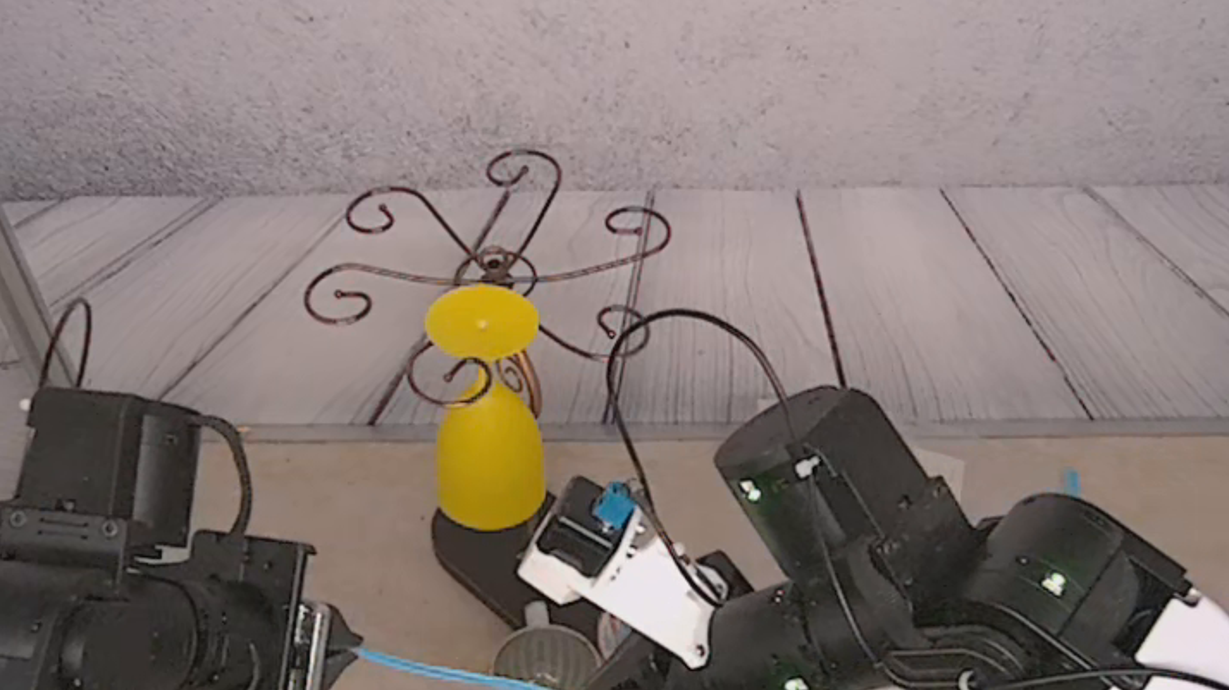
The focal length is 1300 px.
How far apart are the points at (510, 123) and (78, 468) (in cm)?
62.1
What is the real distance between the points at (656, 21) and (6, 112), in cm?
51.4
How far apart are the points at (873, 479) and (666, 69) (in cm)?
61.0
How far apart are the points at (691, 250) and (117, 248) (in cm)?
49.3
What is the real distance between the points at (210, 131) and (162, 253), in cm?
13.7
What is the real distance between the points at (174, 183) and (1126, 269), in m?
0.817
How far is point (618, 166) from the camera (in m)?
1.063
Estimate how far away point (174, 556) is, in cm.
55.0
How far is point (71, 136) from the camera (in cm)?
103.4
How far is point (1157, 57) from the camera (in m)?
0.991
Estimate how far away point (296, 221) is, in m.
1.094
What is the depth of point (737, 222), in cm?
110.5
